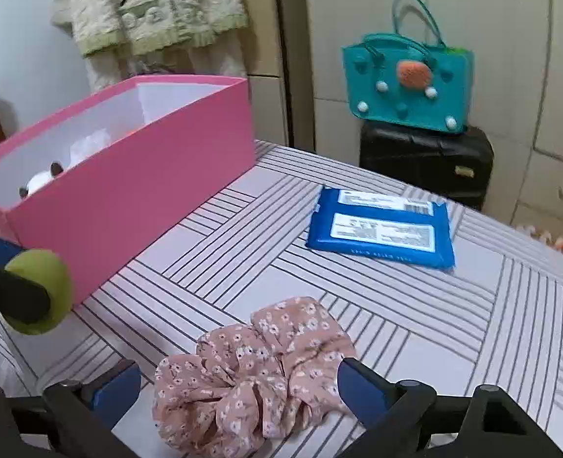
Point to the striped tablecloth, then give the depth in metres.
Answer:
[415,316], 0.252 metres

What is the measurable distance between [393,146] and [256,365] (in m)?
0.796

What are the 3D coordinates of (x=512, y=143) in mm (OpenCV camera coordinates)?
(676, -271, 894)

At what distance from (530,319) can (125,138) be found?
1.175 feet

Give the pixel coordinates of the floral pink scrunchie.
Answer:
(251,377)

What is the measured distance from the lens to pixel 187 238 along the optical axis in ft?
1.092

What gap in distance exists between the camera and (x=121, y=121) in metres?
0.470

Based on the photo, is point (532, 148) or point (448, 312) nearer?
point (448, 312)

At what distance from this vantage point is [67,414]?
0.216 ft

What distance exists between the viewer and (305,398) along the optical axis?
174 millimetres

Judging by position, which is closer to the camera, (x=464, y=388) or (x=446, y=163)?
(x=464, y=388)

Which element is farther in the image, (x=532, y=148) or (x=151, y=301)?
(x=532, y=148)

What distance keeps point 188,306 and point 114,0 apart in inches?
37.20

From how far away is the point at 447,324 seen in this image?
9.63 inches

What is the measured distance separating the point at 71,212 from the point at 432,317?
0.281 meters

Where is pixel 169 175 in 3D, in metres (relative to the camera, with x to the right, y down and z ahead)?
(-0.102, -0.051, 0.323)

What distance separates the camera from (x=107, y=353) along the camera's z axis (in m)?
0.230

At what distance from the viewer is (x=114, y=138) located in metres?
0.469

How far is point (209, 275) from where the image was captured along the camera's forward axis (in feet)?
0.959
